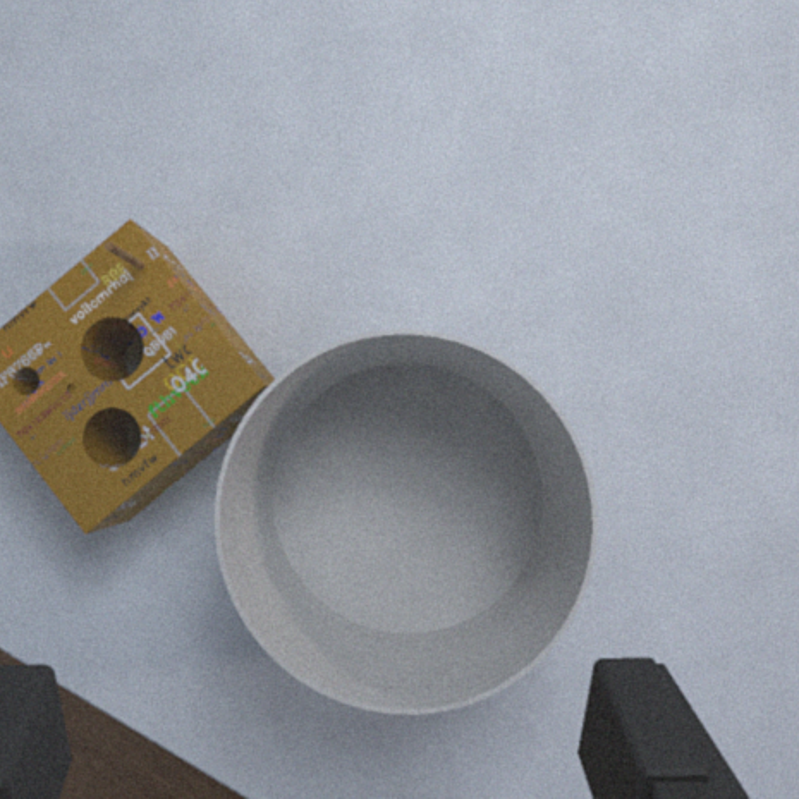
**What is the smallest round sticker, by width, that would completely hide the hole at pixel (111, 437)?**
Around 3.3 cm.

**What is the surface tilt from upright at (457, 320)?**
Around 90°.

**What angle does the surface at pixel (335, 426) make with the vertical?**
Around 90°.

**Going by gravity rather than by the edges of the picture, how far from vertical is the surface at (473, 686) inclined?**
Around 0°.

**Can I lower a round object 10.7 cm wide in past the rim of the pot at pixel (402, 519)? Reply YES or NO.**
YES.

